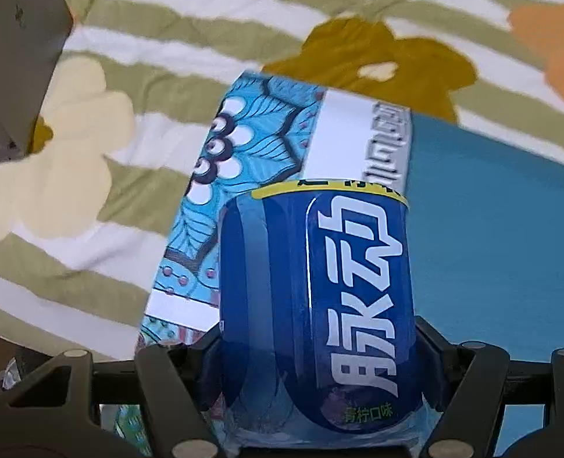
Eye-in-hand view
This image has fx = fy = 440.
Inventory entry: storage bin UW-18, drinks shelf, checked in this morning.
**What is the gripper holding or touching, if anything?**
It appears to be holding a dark blue bottle-like item with white Chinese lettering.

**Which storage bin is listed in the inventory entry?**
Bin UW-18

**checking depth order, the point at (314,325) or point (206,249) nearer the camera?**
point at (314,325)

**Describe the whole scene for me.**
A dark blue bottle-like item with large white Chinese characters sits between black gripper fingers at the bottom of the view. Behind it is a flat blue item with a patterned strip along its left side. Both are over a striped olive and off-white cloth with large flower shapes.

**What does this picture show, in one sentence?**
A wrist or gripper camera view of a blue labelled item between black gripper fingers, above a striped floral cloth and a flat blue item.

